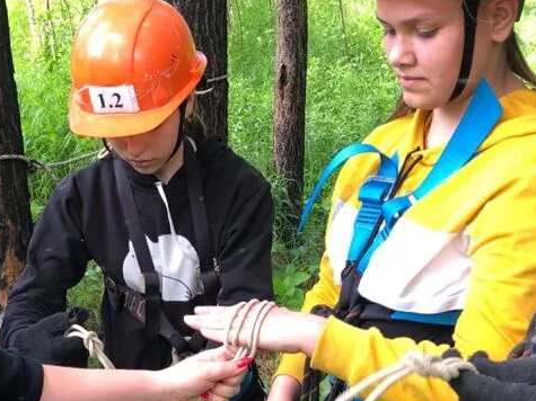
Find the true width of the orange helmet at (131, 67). About 0.21m.
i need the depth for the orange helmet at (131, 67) About 1.68m.
